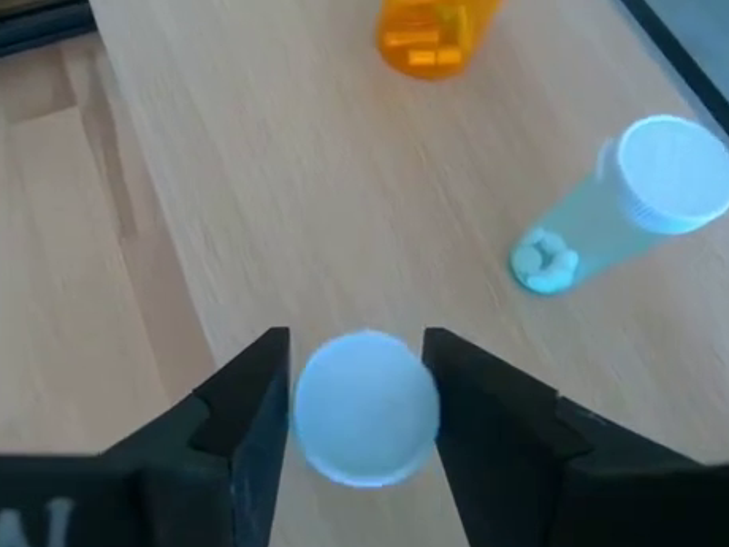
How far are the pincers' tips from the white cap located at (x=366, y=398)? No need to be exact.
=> 2 cm away.
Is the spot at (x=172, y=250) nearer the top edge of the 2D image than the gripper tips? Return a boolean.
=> True.
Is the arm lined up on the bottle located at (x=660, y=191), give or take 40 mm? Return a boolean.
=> false
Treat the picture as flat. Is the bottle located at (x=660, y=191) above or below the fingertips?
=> In the picture, the bottle located at (x=660, y=191) is above the fingertips.
